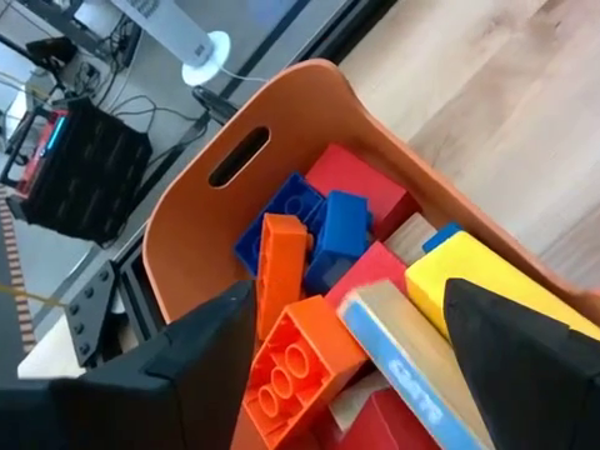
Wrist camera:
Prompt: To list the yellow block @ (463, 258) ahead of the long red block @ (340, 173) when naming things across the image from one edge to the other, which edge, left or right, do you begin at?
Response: right

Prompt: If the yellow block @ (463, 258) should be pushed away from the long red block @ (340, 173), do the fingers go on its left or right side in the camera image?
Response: left

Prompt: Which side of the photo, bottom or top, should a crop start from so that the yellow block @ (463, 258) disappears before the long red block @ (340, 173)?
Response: bottom

